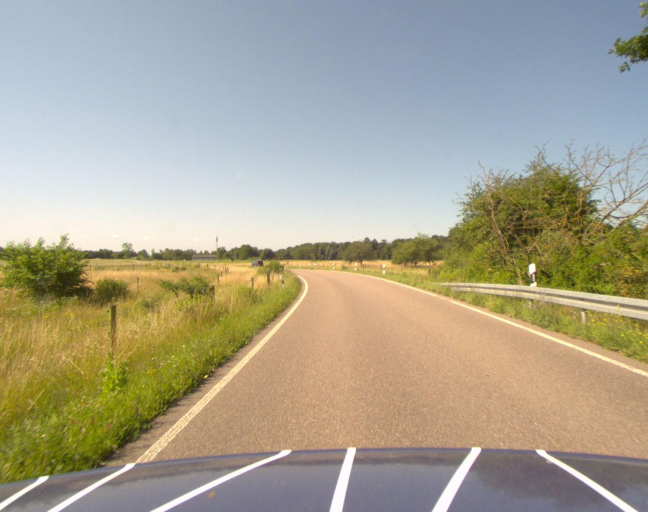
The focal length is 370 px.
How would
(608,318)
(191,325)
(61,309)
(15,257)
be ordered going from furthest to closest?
1. (15,257)
2. (61,309)
3. (191,325)
4. (608,318)

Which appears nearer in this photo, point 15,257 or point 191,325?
point 191,325

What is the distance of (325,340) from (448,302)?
680cm

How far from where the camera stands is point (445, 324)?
28.9 feet

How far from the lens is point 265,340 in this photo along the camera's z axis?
8.11 m

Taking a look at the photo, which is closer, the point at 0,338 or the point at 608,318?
the point at 608,318

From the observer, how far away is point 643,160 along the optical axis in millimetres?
11163

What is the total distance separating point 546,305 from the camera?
8.01 m

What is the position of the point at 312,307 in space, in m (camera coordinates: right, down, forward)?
(-0.32, 1.85, 13.16)

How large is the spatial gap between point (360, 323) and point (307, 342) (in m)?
2.17

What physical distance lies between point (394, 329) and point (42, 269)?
58.5 feet

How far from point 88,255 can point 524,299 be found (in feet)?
71.6

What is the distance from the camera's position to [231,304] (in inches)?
511

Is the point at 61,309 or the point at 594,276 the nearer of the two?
the point at 594,276

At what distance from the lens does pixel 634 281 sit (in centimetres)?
811

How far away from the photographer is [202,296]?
1309 centimetres

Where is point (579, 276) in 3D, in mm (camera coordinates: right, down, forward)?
(9291, 744, 12613)

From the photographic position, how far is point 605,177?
11614 millimetres

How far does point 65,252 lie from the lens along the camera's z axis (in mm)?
20141

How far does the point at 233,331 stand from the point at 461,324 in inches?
215

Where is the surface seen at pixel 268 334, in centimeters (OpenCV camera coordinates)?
(-125, 186, 882)

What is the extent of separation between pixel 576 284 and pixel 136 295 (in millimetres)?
22354

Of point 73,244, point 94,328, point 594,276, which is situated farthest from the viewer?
point 73,244
